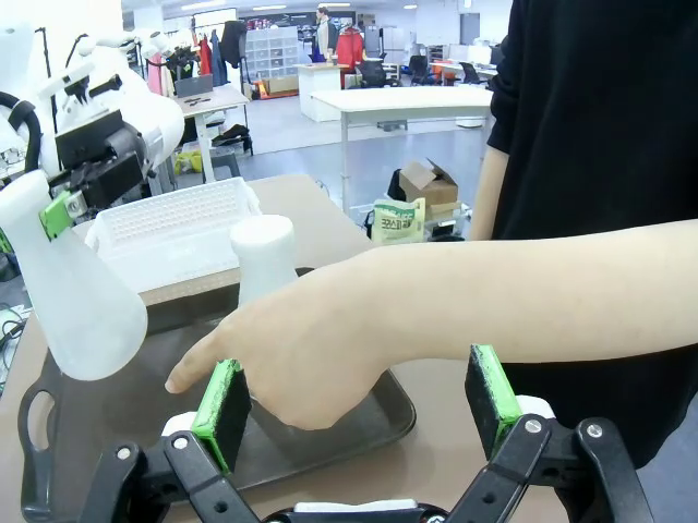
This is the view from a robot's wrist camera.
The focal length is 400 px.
The surface at 407,161: how much farther than the surface at 422,174 in cm?
around 154.6 cm

Range to the surface at 603,173 in cm?
around 26.6 cm

I need the depth offset of the surface at 395,490 relative to the surface at 524,259, please. In cm, please.
around 10.4 cm

Roughly how much farther back than the surface at 685,305 is the surface at 277,424 in cm?
around 18.7 cm

Distance between the surface at 524,259 and the surface at 685,305 please
In cm, please.
around 10.2 cm

